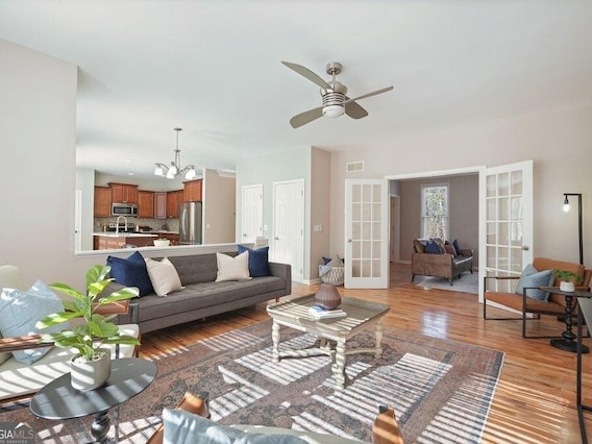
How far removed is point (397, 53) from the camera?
2739 mm

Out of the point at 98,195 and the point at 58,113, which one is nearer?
the point at 58,113

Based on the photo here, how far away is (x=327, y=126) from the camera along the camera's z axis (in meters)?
4.81

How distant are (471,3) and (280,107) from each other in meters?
2.43

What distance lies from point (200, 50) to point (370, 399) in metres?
3.12

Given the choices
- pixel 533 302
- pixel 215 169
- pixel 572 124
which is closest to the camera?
pixel 533 302

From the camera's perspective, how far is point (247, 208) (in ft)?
23.9

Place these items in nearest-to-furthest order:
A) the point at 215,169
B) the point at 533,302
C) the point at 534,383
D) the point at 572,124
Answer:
1. the point at 534,383
2. the point at 533,302
3. the point at 572,124
4. the point at 215,169

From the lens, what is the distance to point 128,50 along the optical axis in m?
2.78

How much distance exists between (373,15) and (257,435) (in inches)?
104

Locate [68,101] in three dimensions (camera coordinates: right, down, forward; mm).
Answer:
(-2192, -1161, 3006)

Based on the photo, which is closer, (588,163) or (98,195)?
(588,163)

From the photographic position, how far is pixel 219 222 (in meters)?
8.45

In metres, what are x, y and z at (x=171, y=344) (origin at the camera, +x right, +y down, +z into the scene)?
(-1.21, 1.19, 3.02)

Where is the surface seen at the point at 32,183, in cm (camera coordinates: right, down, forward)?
(-235, -34, 279)

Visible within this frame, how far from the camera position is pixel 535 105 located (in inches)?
153

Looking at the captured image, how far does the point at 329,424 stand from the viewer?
5.94 ft

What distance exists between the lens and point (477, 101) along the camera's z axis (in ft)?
12.4

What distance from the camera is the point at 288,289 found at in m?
4.36

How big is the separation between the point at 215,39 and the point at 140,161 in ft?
18.9

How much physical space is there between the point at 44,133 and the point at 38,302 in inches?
70.8

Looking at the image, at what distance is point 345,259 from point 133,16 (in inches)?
183

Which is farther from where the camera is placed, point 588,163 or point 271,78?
point 588,163
